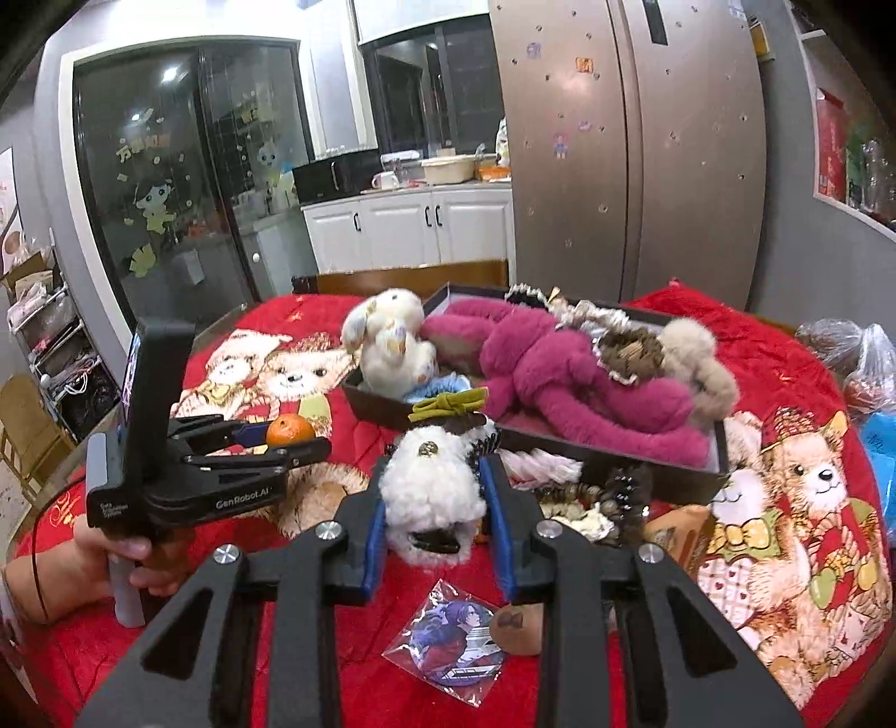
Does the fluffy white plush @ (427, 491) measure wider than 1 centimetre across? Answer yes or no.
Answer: Yes.
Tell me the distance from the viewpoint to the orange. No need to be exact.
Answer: 23 centimetres.
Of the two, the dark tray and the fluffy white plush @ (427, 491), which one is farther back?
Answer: The dark tray.
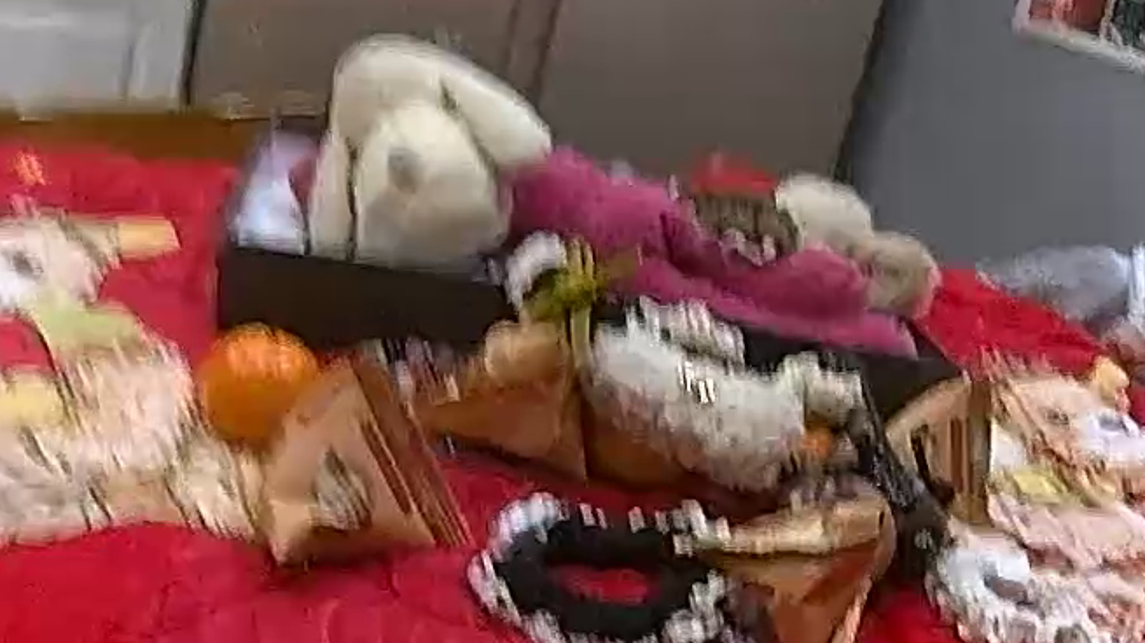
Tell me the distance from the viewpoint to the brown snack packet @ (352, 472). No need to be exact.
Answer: 28 centimetres.
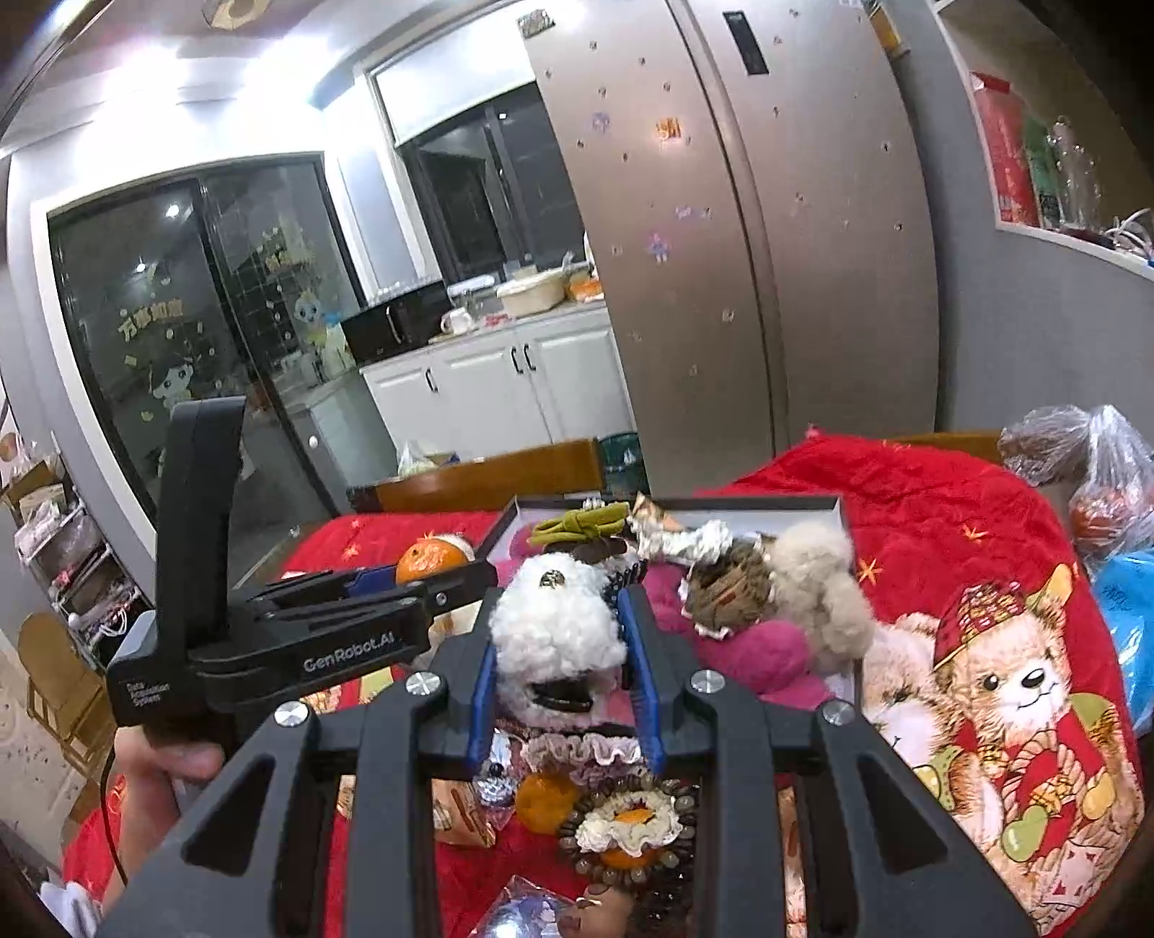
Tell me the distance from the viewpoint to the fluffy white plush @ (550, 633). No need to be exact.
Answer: 10 centimetres.
